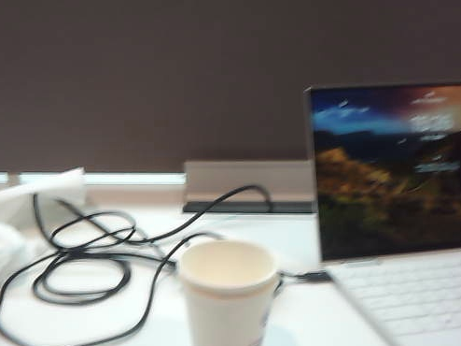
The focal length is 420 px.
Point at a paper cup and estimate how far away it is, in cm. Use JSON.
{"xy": [229, 303], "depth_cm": 28.4}
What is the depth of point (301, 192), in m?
0.69
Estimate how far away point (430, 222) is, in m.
0.49
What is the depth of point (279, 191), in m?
0.69
